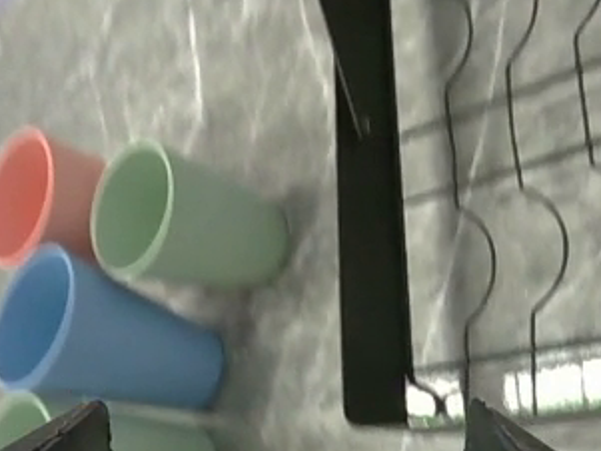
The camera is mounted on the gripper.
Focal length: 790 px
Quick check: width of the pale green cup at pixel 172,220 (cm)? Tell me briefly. Close to 6.7 cm.
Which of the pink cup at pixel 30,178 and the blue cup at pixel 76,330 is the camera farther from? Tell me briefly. The farther one is the pink cup.
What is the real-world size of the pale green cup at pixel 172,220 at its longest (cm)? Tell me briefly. It's about 11.8 cm long.
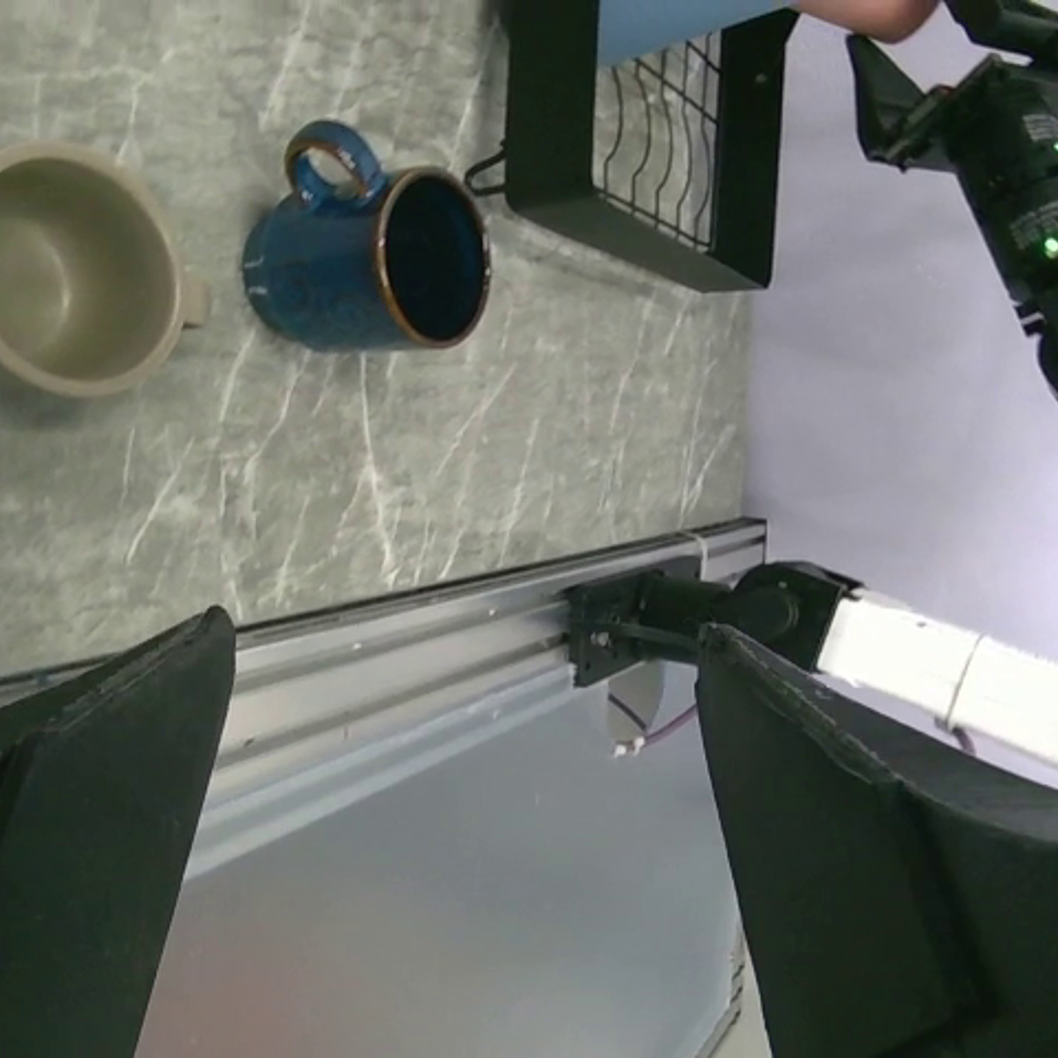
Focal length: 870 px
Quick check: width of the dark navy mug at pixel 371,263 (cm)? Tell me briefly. Close to 8.7 cm.
